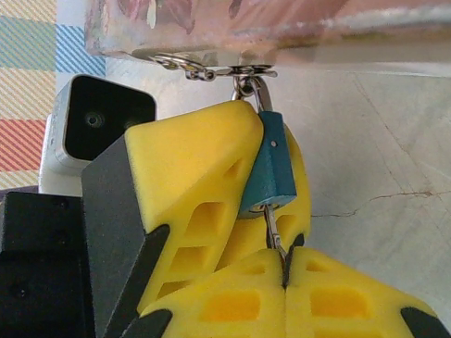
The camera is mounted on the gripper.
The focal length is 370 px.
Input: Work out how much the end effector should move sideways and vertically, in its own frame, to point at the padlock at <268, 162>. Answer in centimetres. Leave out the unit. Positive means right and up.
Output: (-0.4, 2.3)
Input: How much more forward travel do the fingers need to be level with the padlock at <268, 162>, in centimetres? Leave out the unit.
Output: 1.4
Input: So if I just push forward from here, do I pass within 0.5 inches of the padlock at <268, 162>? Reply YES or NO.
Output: NO.
